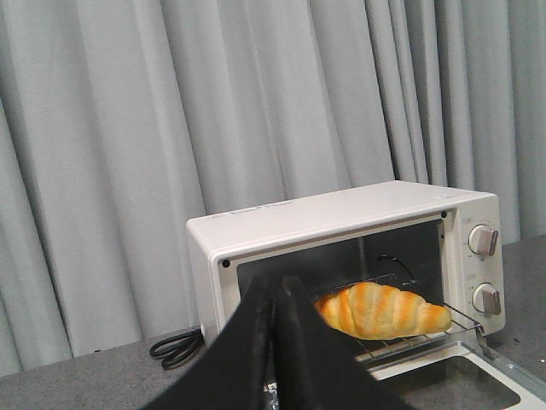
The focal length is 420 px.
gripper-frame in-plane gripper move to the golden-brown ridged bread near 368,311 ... 107 millimeters to the right, then 211 millimeters down
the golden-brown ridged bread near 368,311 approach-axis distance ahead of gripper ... 279 millimeters
